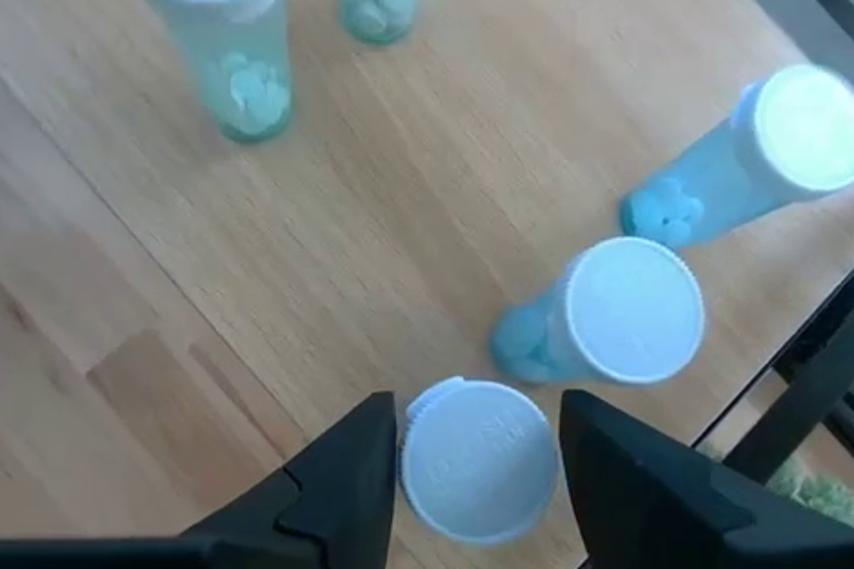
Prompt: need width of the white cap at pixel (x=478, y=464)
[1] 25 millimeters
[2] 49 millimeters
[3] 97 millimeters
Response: [1] 25 millimeters

